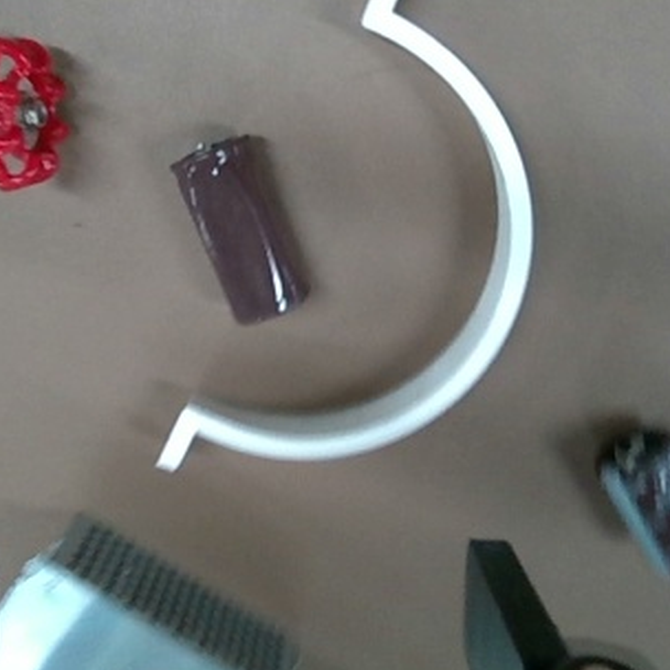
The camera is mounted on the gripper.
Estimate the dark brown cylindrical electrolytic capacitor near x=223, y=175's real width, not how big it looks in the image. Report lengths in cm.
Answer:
Something like 2.8 centimeters.
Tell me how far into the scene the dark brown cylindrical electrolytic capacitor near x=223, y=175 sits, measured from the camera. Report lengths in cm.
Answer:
Estimated at 29.5 centimeters.
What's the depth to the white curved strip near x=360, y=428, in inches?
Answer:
12.4 inches or so.
